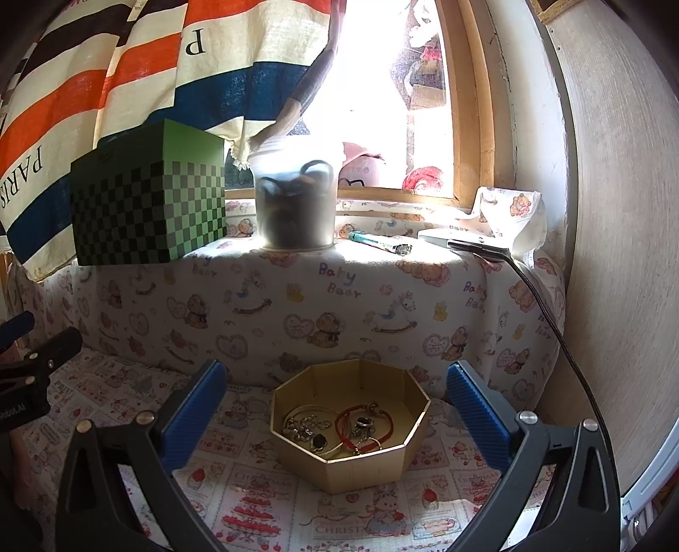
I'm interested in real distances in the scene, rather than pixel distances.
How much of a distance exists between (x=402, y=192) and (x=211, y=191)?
257 millimetres

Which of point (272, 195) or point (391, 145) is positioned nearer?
point (272, 195)

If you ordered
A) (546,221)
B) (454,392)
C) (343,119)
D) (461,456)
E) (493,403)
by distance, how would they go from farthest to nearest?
(343,119), (546,221), (461,456), (454,392), (493,403)

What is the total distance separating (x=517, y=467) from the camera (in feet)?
0.133

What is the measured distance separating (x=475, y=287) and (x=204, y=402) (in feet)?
0.746

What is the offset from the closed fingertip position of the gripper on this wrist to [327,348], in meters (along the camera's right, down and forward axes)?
(-0.011, 0.023, 0.114)

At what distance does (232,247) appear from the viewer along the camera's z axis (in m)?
0.241

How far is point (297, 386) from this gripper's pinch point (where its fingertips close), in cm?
11.5

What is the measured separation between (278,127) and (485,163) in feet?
0.976

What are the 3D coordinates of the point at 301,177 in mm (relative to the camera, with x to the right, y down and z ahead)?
(-31, -93, 207)

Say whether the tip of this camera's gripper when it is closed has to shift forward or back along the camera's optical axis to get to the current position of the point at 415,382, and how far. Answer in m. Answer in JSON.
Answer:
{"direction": "forward", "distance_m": 0.069}

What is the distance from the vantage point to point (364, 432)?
18.8cm

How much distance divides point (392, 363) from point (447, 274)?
0.337 ft

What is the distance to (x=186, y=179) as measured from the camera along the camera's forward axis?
206 mm

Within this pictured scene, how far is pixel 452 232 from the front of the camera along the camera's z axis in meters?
0.274

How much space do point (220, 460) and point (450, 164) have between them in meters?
0.462

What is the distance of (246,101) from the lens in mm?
205

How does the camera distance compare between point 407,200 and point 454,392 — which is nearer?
point 454,392

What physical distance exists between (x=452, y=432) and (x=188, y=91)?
1.439ft

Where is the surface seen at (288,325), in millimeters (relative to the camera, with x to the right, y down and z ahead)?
(-46, 37, 237)

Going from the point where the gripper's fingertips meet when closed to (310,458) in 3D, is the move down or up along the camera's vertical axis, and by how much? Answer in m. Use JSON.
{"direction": "down", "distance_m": 0.071}

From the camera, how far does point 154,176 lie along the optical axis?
0.169m

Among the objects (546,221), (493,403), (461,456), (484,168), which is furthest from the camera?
(484,168)

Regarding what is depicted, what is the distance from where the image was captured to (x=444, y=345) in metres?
0.231

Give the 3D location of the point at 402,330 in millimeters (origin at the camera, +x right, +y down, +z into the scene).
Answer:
(59, 40, 227)

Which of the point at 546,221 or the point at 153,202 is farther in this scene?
the point at 546,221

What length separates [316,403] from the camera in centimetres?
23.6
